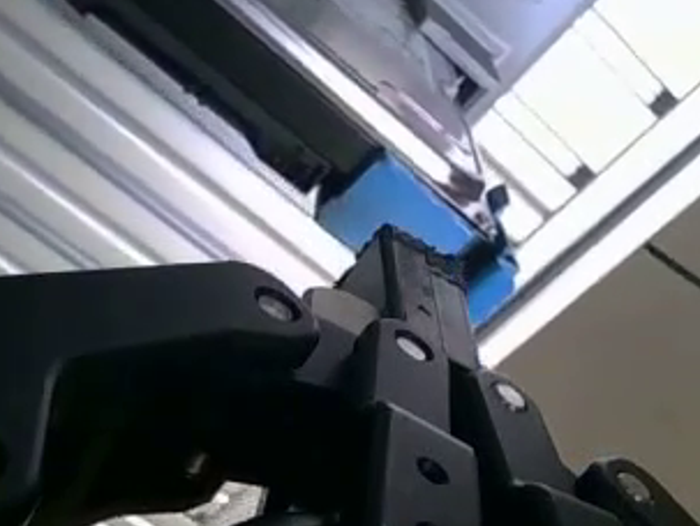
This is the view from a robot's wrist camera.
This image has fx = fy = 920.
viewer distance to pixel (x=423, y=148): 0.185 m
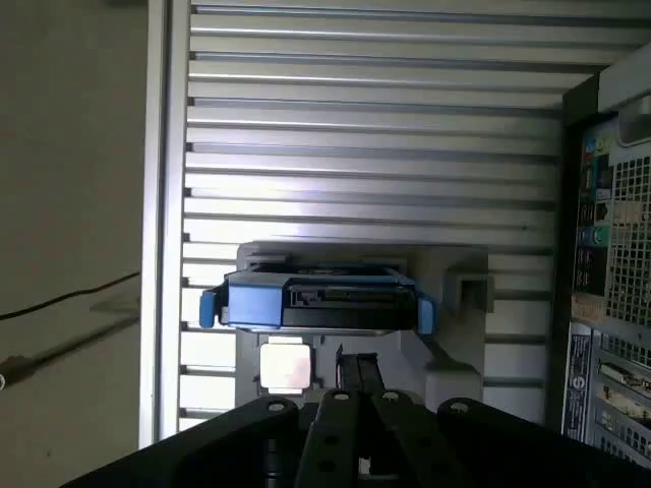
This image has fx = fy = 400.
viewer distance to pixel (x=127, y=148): 1.105 m
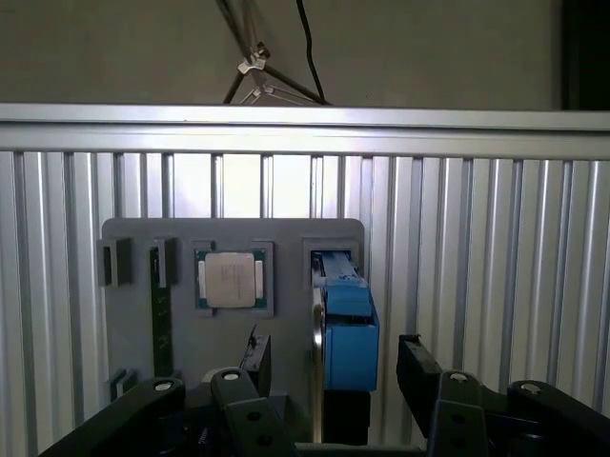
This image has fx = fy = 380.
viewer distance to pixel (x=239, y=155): 0.294 m
